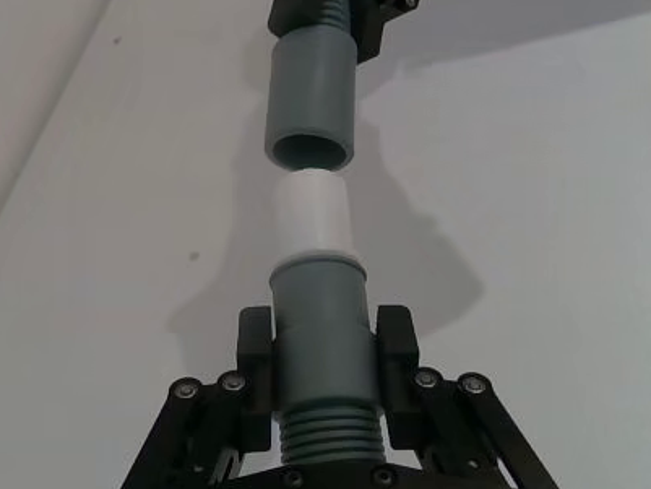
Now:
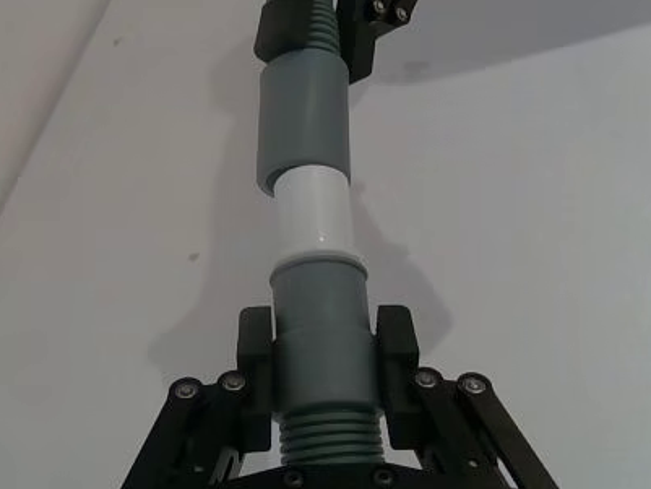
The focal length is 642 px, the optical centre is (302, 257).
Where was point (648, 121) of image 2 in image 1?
[649, 119]
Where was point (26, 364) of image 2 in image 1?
[28, 365]
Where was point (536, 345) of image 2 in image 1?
[537, 345]
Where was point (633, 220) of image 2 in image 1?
[635, 219]
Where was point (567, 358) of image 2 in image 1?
[568, 358]
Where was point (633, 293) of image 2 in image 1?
[635, 292]
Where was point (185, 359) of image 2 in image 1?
[187, 360]
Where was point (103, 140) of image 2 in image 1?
[103, 140]
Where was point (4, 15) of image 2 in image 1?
[4, 15]
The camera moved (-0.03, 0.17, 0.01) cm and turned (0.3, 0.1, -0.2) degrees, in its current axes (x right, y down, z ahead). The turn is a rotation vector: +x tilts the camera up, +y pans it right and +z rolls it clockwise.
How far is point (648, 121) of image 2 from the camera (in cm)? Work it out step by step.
In image 1: (649, 119)
Lens distortion: small
With the camera's turn undone = (649, 119) rotated by (-0.3, -0.1, 0.2) degrees = (648, 124)
Shift in y = 124 - 121 = 3 px, too small to triangulate
Depth by eye ≈ 30.9 cm
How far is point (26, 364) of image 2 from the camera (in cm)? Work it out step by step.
In image 1: (28, 365)
Lens distortion: small
With the camera's turn undone = (28, 365) rotated by (-0.3, -0.1, 0.2) degrees = (26, 368)
Shift in y = 368 - 364 = 4 px, too small to triangulate
Depth by eye ≈ 31.4 cm
